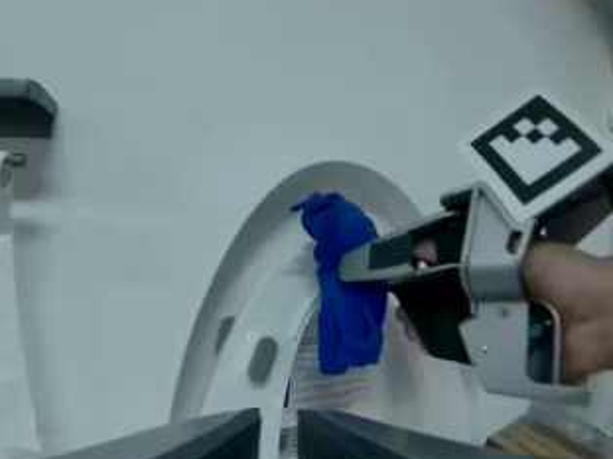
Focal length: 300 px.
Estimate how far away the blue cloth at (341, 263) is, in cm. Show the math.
Physical size: about 13.8 cm
Endpoints: (330, 193), (359, 366)
Apparent size = sqrt((359 - 330)^2 + (366 - 193)^2) = 175 px
Depth = focal length * physical size / apparent size = 300 * 13.8 / 175 = 23.7 cm
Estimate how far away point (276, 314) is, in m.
0.25
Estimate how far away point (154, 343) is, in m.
0.42
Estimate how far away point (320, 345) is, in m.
0.23
